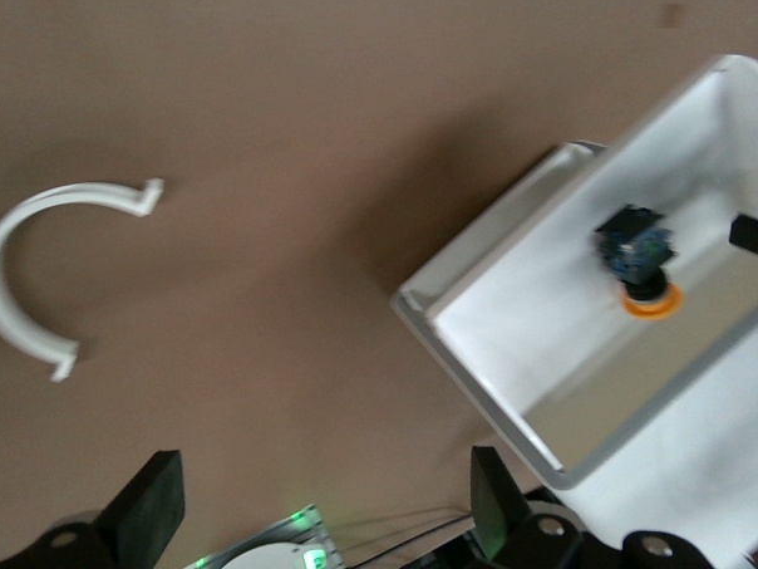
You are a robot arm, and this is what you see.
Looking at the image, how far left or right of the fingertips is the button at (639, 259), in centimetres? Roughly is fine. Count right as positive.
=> 21
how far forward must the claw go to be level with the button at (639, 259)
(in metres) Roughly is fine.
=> 0.19
